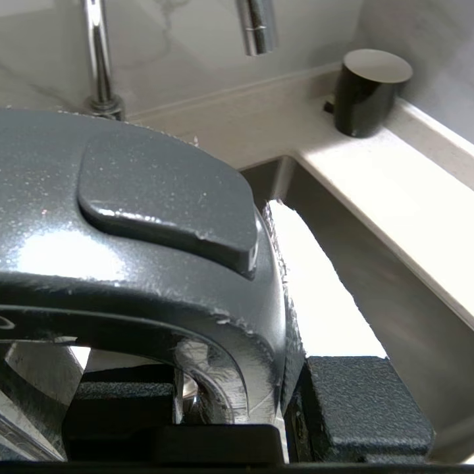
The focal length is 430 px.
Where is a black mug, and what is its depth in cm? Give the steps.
Position in the image: (376, 71)
Edge pixels: (339, 76), (392, 107)
Size in the image = sqrt((392 - 339)**2 + (107 - 76)**2) = 61 px
Actual size ~ 8.2 cm
Distance from the camera = focal length * actual size / size in the image = 430 * 8.2 / 61 = 57.8 cm
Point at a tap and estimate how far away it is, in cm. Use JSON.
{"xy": [253, 20], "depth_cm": 29.4}
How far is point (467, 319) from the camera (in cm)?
44.6
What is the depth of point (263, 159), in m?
0.594
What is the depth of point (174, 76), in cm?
54.7
